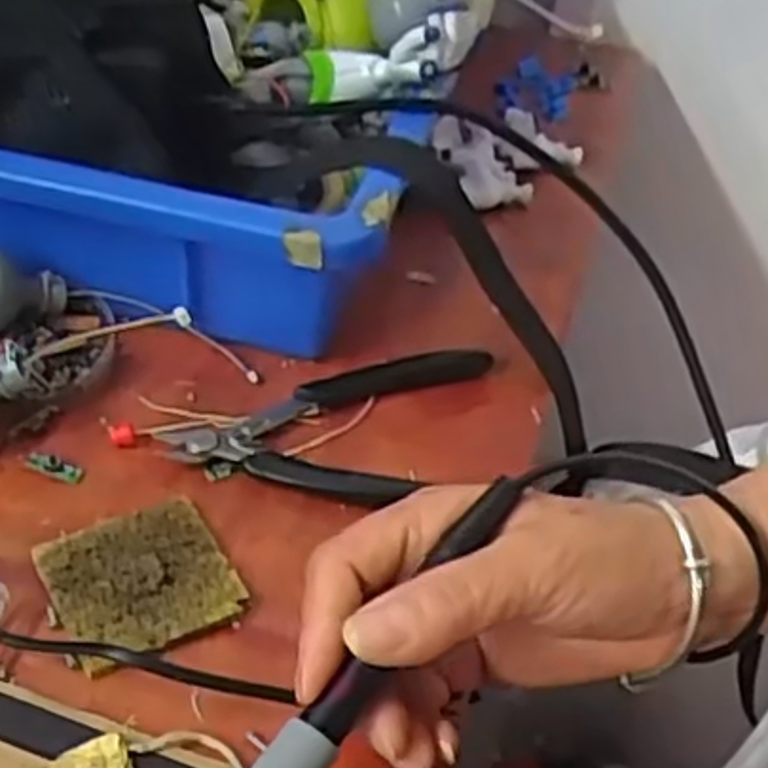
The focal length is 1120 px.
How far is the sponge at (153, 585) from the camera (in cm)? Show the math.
Edge pixels: (49, 618), (225, 553)
Actual size ≈ 6.9 cm
Size in pixels = √((225 - 49)² + (618 - 553)²) = 188 px
Depth = focal length × actual size / size in pixels = 1120 × 6.9 / 188 = 41.1 cm
